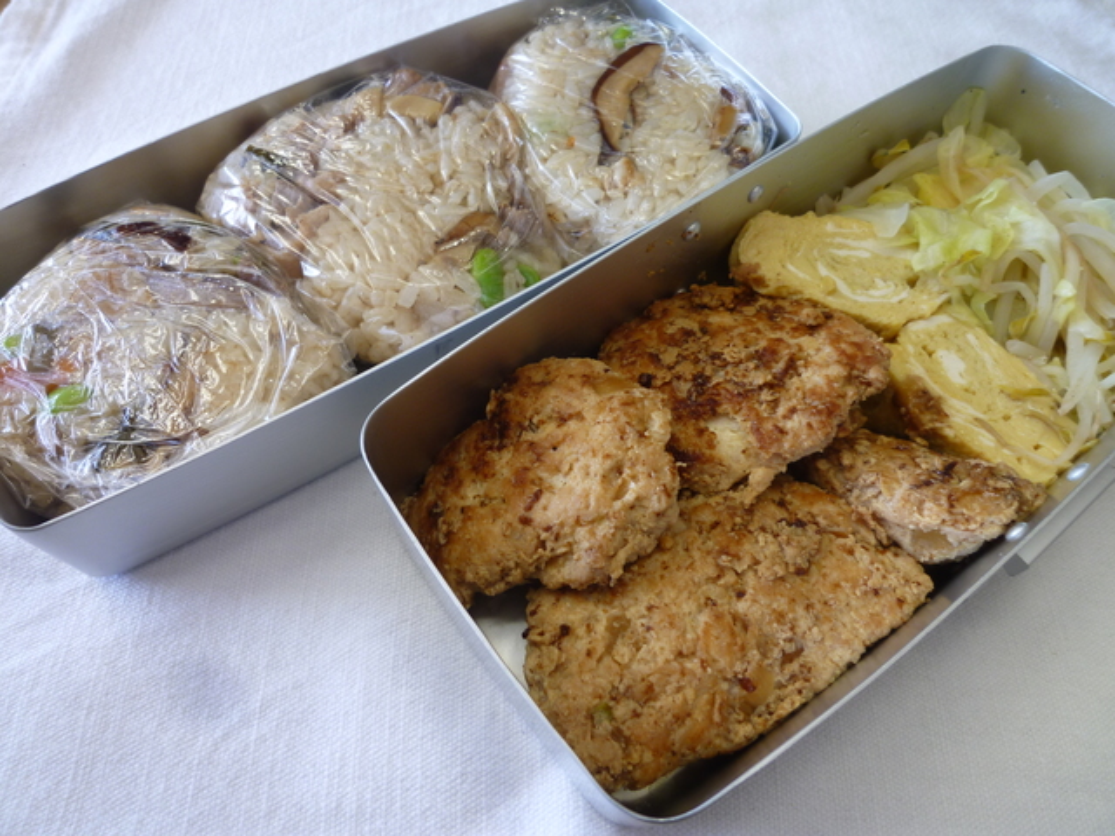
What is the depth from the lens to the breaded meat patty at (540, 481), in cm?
18.6
